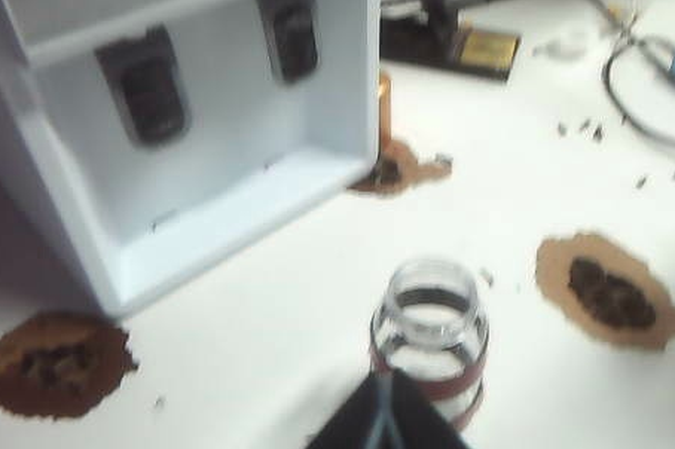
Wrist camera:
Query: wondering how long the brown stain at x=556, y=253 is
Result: 11.3 cm
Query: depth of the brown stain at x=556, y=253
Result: 52.4 cm
